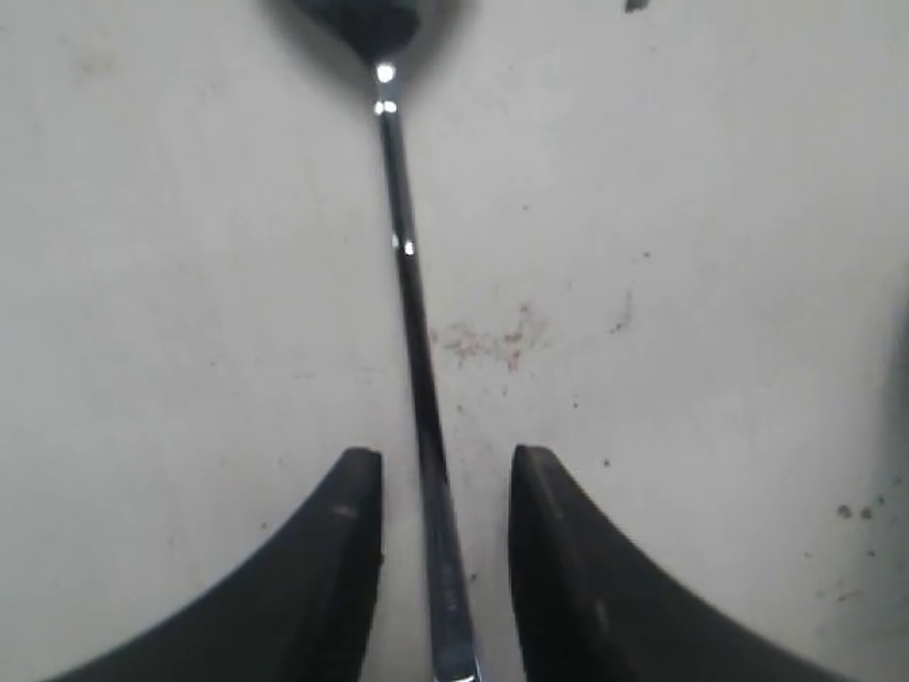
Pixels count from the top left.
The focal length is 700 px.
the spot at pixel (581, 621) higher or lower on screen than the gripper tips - lower
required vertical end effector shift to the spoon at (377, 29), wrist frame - 8 cm up
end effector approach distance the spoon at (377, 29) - 2 cm
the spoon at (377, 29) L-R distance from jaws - 1 cm left
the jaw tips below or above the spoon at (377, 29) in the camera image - below
